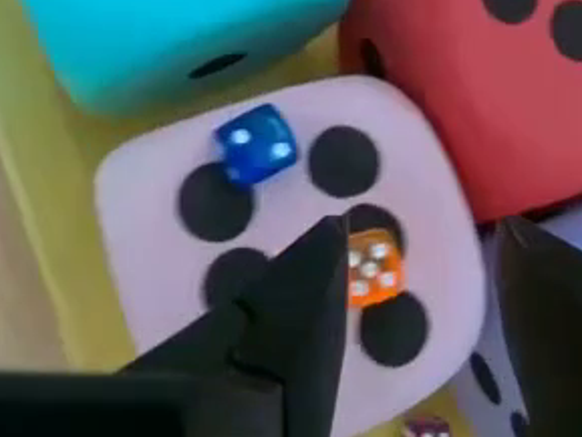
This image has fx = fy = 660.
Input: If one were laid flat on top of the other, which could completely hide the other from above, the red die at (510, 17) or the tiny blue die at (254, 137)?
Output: the red die
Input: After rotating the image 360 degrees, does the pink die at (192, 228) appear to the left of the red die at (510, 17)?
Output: yes
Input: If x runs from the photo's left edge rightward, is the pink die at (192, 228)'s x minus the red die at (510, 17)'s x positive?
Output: no
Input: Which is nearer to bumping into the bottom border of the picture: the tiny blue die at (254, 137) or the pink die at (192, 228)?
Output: the pink die
